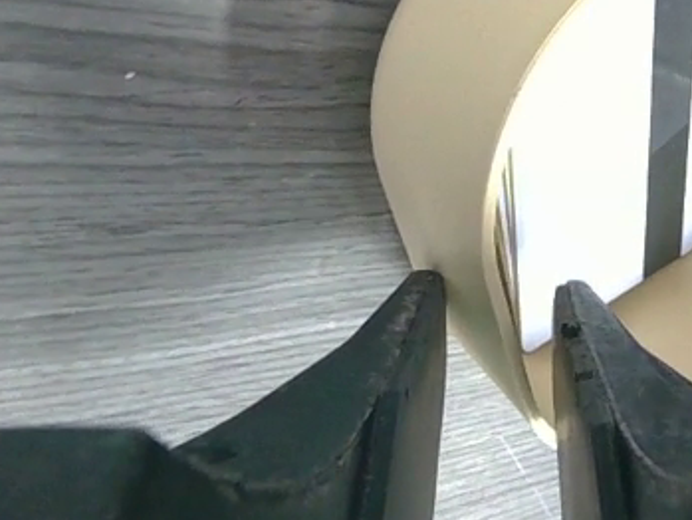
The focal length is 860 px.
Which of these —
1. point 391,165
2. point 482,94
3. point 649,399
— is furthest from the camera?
point 391,165

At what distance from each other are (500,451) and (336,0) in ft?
0.420

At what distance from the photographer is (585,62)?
0.153 m

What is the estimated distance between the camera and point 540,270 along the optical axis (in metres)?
0.171

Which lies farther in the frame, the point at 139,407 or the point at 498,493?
the point at 498,493

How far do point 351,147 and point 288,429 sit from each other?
0.256 feet

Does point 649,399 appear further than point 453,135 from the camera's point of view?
No

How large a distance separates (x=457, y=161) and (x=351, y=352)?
3.1cm

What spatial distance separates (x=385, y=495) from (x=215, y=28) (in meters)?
0.081

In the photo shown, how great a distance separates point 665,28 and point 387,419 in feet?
0.372

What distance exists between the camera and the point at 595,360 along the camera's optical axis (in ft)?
0.316

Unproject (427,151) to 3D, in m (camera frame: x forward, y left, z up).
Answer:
(0.126, -0.012, 0.016)

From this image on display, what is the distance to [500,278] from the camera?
0.122 metres

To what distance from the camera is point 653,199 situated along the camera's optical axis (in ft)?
0.589

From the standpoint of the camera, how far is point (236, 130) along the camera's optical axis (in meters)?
0.141

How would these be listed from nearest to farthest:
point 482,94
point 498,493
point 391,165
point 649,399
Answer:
point 649,399 → point 482,94 → point 391,165 → point 498,493

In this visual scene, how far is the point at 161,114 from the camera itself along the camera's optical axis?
0.134 meters

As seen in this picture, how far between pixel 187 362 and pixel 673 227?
0.108 metres

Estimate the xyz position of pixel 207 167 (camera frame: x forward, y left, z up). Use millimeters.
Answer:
(142, 21, 15)

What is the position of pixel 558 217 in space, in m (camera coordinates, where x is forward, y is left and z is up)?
(0.168, -0.043, 0.008)

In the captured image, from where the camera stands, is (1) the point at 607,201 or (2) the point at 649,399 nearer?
(2) the point at 649,399

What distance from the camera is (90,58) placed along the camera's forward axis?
0.412ft

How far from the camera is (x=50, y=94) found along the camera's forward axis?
126 millimetres
